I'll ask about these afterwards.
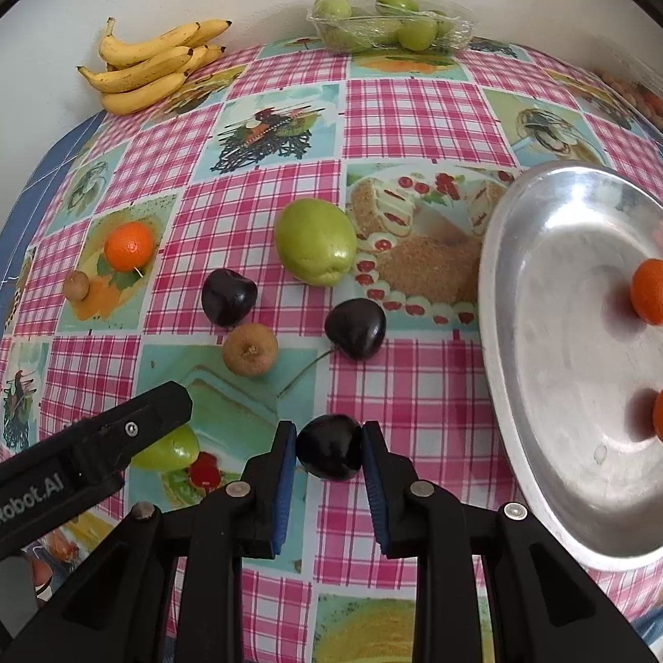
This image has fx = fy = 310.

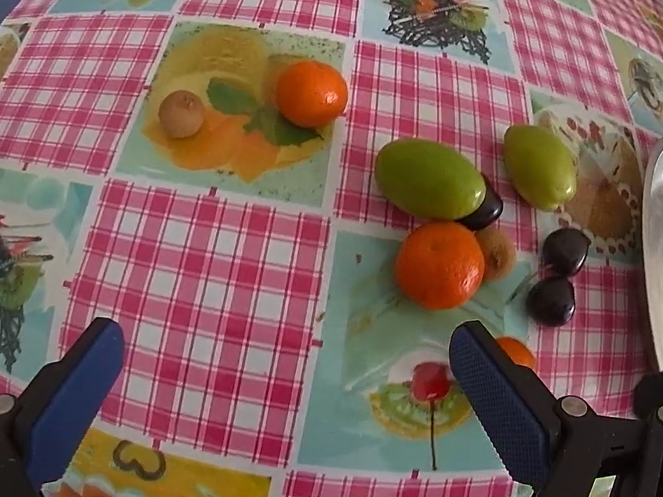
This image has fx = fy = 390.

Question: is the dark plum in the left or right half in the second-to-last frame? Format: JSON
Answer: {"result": "left"}

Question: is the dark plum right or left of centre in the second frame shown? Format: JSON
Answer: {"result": "right"}

